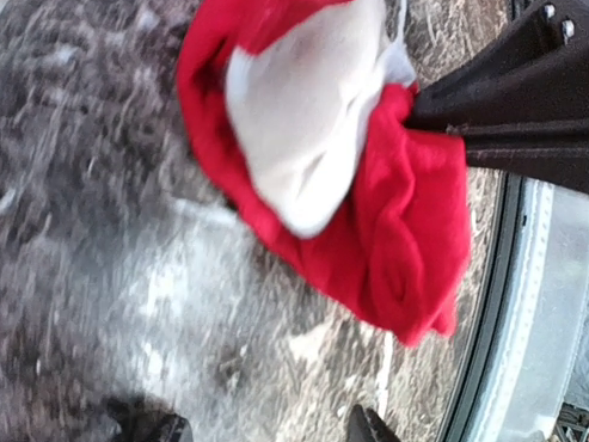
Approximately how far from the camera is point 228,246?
0.330 ft

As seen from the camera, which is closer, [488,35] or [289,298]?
[289,298]

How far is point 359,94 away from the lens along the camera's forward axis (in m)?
0.100

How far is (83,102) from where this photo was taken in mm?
73

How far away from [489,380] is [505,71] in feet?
0.684

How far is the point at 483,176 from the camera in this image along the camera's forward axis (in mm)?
199

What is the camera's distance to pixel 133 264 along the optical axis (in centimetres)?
8.4

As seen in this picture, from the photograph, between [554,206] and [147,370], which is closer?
[147,370]

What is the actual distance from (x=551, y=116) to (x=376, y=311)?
6.8 centimetres

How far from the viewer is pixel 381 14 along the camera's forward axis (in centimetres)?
10.4

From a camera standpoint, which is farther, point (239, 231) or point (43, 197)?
point (239, 231)

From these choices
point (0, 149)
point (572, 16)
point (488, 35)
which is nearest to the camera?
point (0, 149)

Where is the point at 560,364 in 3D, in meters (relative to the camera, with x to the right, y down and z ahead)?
(0.349, 0.186, 0.435)

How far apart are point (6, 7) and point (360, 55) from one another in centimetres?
8.3

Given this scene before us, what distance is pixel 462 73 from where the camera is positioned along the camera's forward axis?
4.68 inches

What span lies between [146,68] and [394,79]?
0.074 m

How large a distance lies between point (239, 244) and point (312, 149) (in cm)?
3.0

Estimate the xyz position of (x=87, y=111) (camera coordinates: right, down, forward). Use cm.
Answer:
(-4.2, -2.2, 7.4)

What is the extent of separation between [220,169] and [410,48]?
100 millimetres

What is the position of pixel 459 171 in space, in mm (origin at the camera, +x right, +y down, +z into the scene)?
(45, -13, 104)

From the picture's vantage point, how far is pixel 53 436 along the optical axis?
0.238ft

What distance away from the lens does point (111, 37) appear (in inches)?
2.97

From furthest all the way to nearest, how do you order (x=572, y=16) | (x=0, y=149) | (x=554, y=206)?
1. (x=554, y=206)
2. (x=572, y=16)
3. (x=0, y=149)
